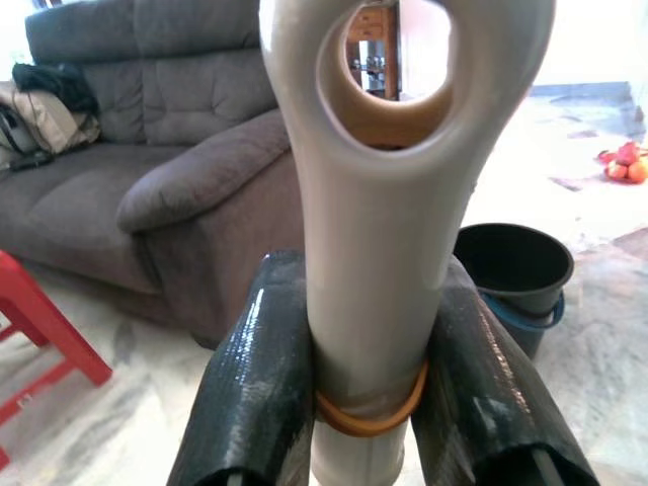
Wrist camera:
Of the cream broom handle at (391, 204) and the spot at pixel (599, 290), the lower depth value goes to the cream broom handle at (391, 204).
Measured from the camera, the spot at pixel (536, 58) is 5.5 cm away.
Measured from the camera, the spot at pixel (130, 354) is 121.3 cm away.
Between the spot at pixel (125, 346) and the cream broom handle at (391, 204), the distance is 137.8 cm.
